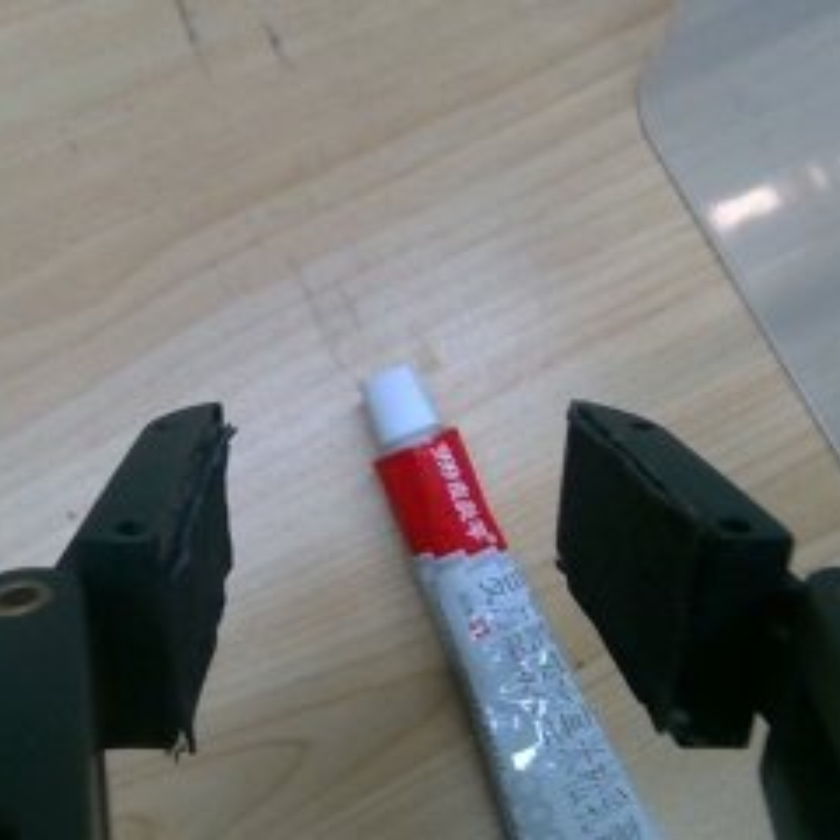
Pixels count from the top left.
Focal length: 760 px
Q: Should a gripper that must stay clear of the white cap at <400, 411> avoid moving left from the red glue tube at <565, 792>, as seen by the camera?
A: yes
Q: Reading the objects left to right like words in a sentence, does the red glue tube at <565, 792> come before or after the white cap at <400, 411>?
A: after
